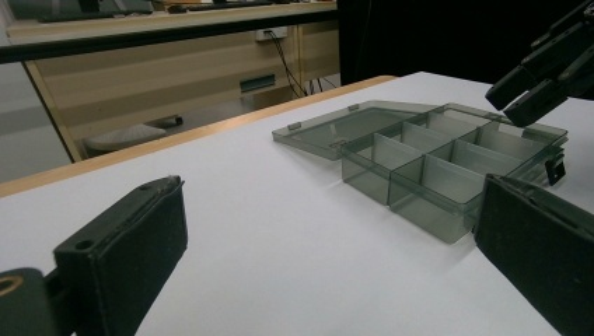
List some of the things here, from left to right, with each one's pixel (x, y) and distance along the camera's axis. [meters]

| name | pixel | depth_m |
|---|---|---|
| white power outlet | [266, 34] | 1.464 |
| gray transparent compartment box | [427, 164] | 0.277 |

